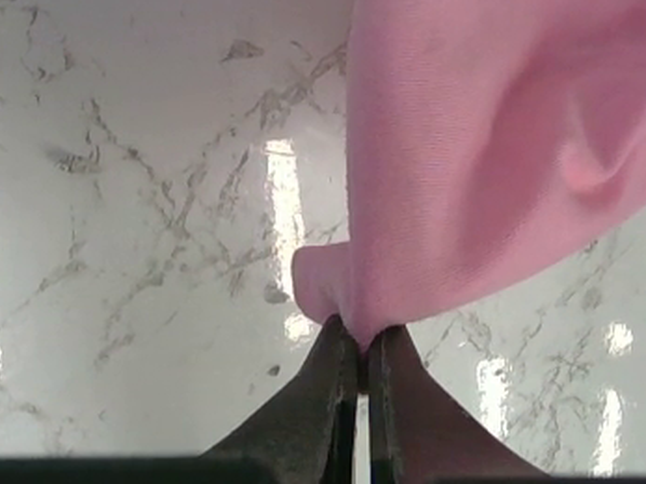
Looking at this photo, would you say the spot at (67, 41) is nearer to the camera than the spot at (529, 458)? yes
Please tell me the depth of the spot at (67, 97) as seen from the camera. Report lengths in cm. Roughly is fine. 23 centimetres
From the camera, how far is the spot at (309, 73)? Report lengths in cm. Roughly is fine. 25 centimetres
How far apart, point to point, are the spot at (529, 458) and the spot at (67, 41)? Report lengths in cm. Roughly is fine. 30 centimetres
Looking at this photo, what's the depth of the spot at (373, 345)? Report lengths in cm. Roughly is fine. 12 centimetres
